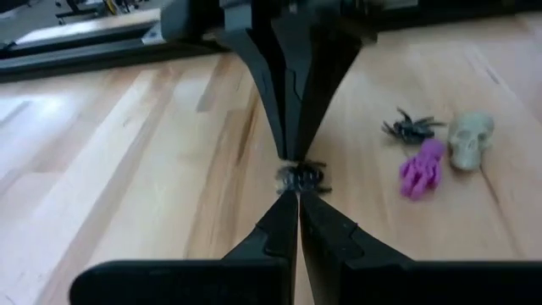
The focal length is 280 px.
If I'm looking through this camera, how far away is the beige skull at (470,140)? No need to be exact. Say it as you would aloud.
Answer:
fourteen centimetres
What depth would a depth sensor at the camera report for the surface at (481,224)? No need to be exact. Say it as you would aloud.
Answer:
twelve centimetres
How much distance separates the camera from the surface at (526,85)? No need to be exact. Say it as you would aloud.
Answer:
seventeen centimetres
What's the camera's distance to the surface at (500,246)? No need to be exact. Say it as you would aloud.
Answer:
eleven centimetres
For this image, determine the depth of the surface at (312,99). No need to be exact. Say it as you would aloud.
Answer:
fourteen centimetres
I'm trying to figure out if the surface at (322,241) or the surface at (506,140) is closer to the camera. Which?
Answer:
the surface at (322,241)
Taking depth into account, what's the distance between the surface at (353,197) and the surface at (481,224)? No need to be exact. Say it as you would aloud.
Answer:
six centimetres
